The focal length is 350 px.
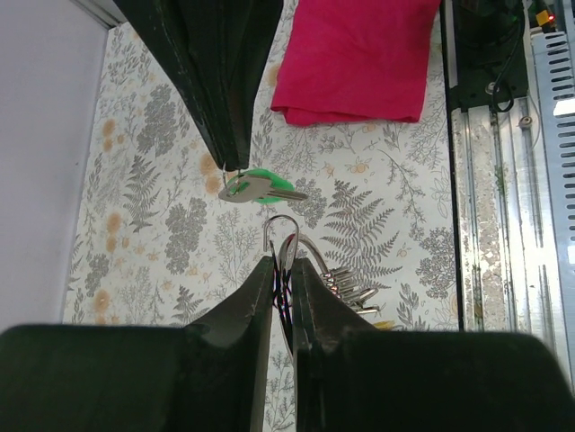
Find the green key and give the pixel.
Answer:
(259, 185)

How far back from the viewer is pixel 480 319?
37.0 centimetres

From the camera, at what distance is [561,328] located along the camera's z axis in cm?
33.8

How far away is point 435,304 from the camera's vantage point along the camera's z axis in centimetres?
39.1

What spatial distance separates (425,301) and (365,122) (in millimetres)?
243

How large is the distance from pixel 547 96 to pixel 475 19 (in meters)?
0.117

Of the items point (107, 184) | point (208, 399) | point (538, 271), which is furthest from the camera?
point (107, 184)

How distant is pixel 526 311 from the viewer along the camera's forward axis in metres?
0.352

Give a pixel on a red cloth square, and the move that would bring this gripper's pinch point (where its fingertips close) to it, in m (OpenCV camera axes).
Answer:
(355, 58), offset (0.094, -0.240, 0.327)

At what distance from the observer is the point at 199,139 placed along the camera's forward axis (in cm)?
60.4

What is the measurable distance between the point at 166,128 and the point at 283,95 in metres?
0.260

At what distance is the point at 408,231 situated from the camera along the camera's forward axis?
0.420 meters

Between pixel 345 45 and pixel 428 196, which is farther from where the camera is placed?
pixel 345 45

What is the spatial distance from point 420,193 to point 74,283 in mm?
656

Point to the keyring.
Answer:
(329, 272)

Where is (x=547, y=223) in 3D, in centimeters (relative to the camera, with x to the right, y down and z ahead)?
(26.8, 0.3, 35.9)

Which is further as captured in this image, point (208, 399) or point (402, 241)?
point (402, 241)

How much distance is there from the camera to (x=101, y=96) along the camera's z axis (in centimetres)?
76.7

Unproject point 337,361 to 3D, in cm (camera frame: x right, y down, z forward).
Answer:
(0.4, 1.3, 3.3)

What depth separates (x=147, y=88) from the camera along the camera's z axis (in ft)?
2.290
